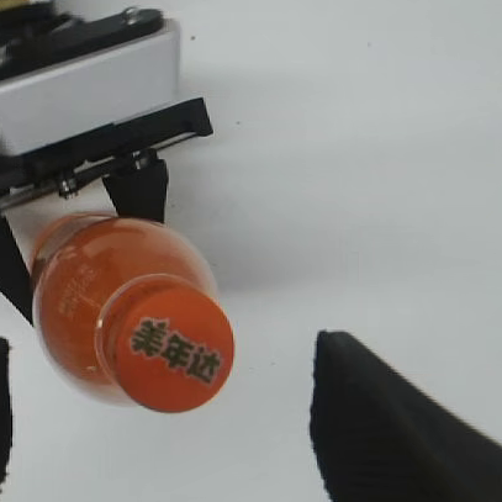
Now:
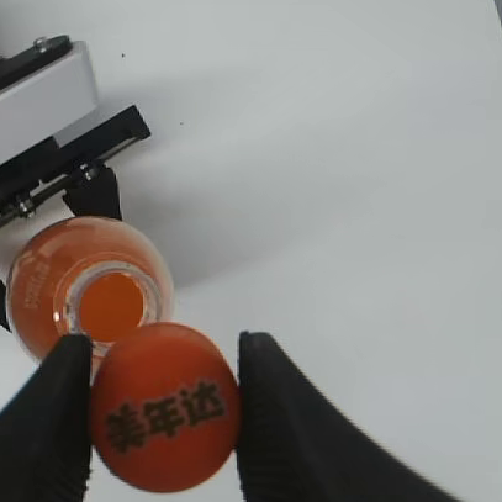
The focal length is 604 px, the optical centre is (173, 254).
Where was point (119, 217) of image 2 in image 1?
[163, 218]
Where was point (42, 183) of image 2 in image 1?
[88, 162]
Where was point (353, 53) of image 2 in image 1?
[436, 88]
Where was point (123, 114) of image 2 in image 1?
[187, 105]
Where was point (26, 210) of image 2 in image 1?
[67, 190]
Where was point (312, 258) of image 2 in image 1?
[345, 294]
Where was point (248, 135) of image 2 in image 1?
[308, 151]
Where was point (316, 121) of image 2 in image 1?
[381, 151]
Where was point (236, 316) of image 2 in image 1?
[253, 338]
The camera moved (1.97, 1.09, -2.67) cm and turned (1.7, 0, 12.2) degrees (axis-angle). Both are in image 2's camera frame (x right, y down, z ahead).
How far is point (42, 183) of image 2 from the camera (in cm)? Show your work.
Same point in image 1: (88, 162)
Lens distortion: small
With the camera's turn undone = (88, 162) rotated by (-1.7, 0, -12.2) degrees = (73, 200)
Parallax in x = 73 - 42 = 31 px
Pixels from centre = 73 - 173 = -100 px
Depth = (focal length × move right - pixels from centre × move ahead) / parallax = (604 × 1.97 - (-100) × (-2.67)) / 31 = (1189.88 - 267) / 31 = 922.88 / 31 = 29.8 cm
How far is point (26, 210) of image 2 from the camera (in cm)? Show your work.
Same point in image 1: (67, 190)
Lens distortion: small
With the camera's turn undone = (67, 190) rotated by (-1.7, 0, -12.2) degrees = (58, 232)
Parallax in x = 58 - 26 = 32 px
Pixels from centre = 58 - 173 = -115 px
Depth = (focal length × move right - pixels from centre × move ahead) / parallax = (604 × 1.97 - (-115) × (-2.67)) / 32 = (1189.88 - 307.05) / 32 = 882.83 / 32 = 27.6 cm
